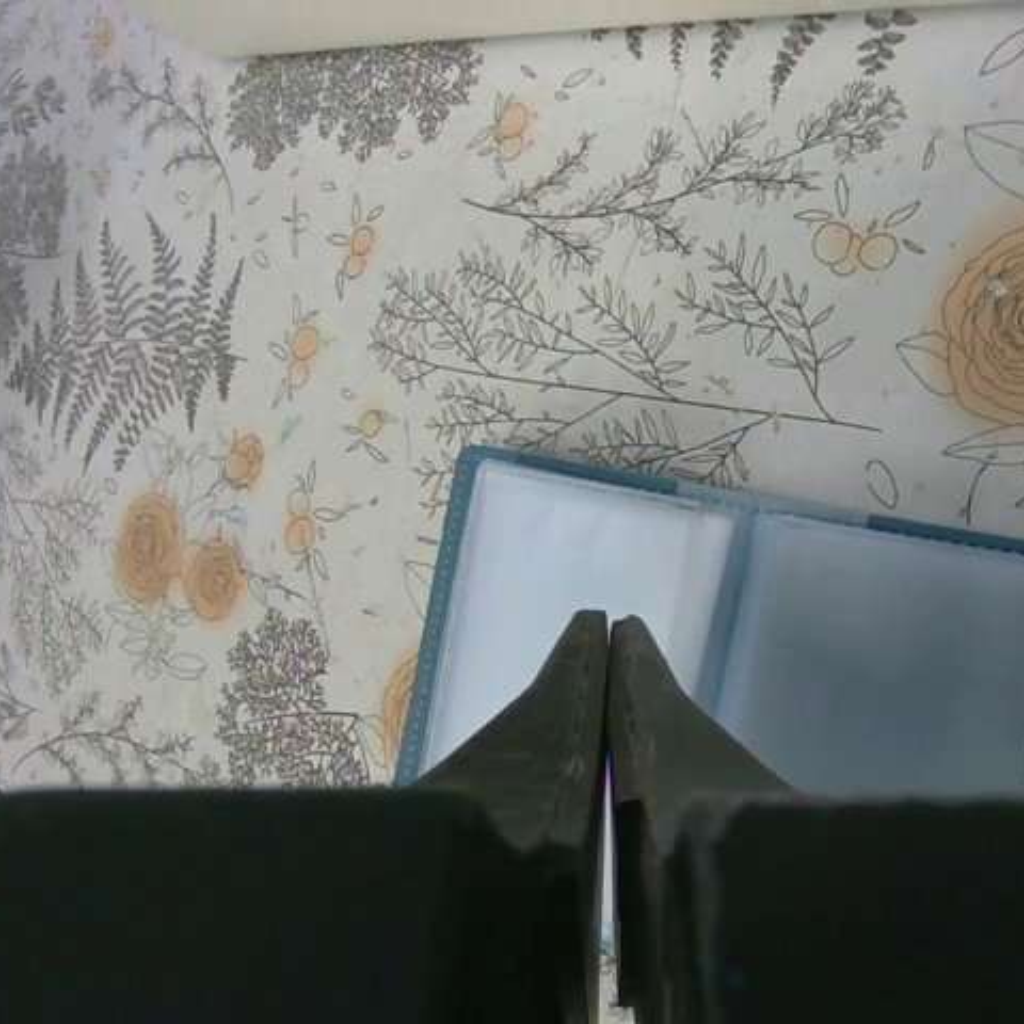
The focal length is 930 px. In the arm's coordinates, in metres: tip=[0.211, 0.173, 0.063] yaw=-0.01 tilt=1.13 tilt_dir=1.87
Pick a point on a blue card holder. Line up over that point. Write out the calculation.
Blue card holder: at (835, 613)
Spot straight below the gripper: (737, 643)
Gap right in the image ~ 0.021 m
Gap up in the image ~ 0.005 m
Image right, in the arm's axes = (cos(yaw), sin(yaw)) = (cos(-0.01), sin(-0.01)) = (1.000, -0.010)
Image up, in the arm's axes = (-sin(yaw), cos(yaw)) = (0.010, 1.000)
Move = gap right * image right + gap up * image up = 0.021 * (1.000, -0.010) + 0.005 * (0.010, 1.000) = (0.021, 0.005) m
Target = tip + move = (0.211, 0.173) + (0.021, 0.005) = (0.232, 0.178) m
Distance to move = sqrt(0.021**2 + 0.005**2) = 0.022 m
Lined up before the move (within 0.02 m)? 0.022 >= 0.02, so no
